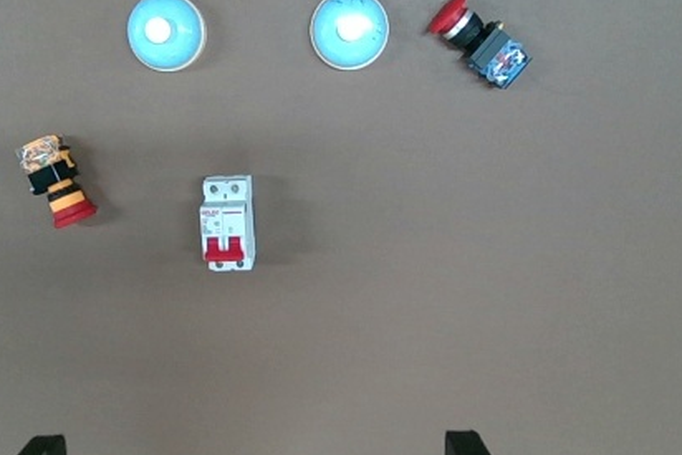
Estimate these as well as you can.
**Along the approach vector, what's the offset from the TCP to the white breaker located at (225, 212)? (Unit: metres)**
0.347

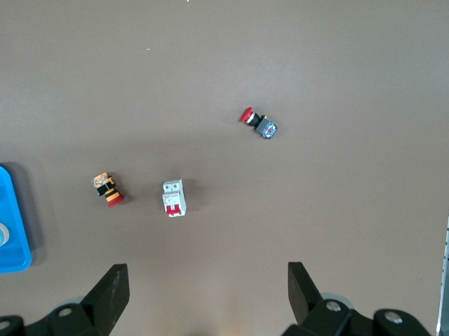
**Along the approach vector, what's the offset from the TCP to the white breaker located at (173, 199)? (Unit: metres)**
0.410

